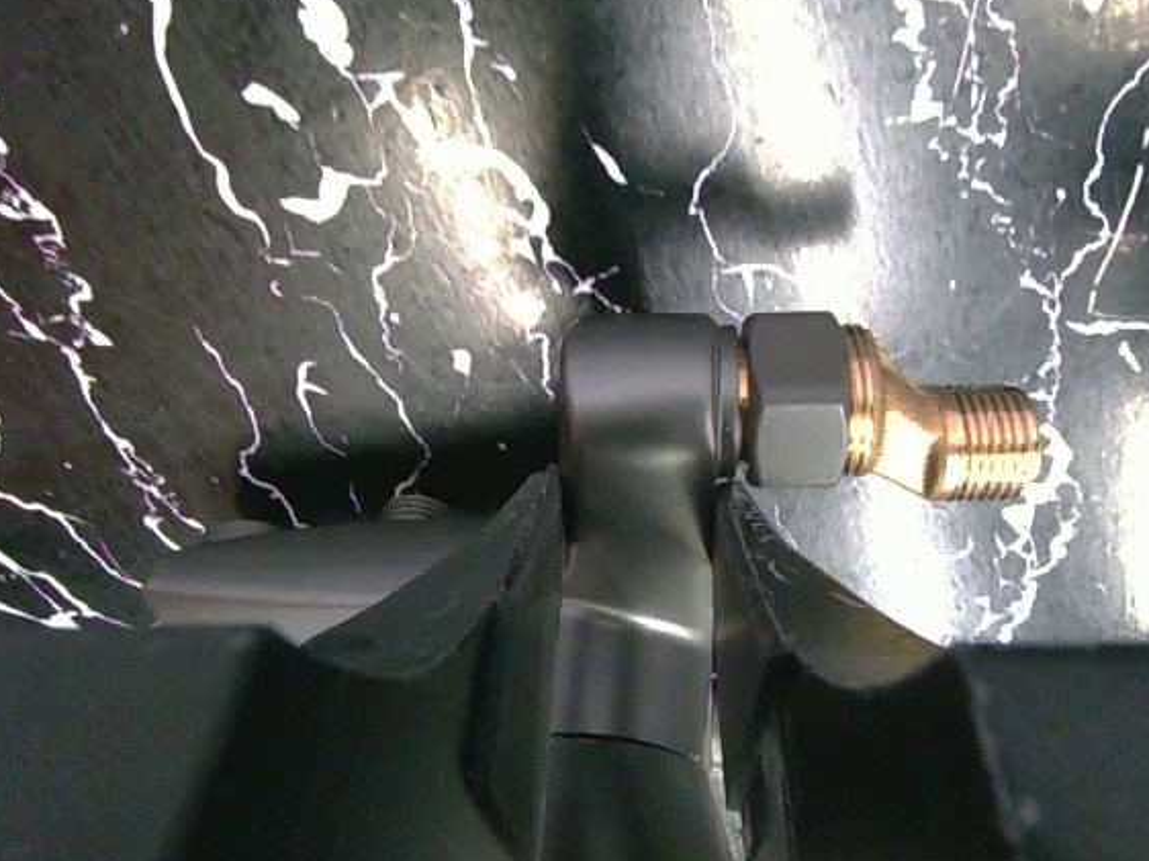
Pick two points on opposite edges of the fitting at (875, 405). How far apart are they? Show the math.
Real size ≈ 4.9 cm
Edge pixels: (741, 395), (1037, 419)
Apparent size = √((1037 − 741)² + (419 − 395)²) = 297 px
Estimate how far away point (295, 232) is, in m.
0.174
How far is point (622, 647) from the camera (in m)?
0.123
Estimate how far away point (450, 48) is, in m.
0.157
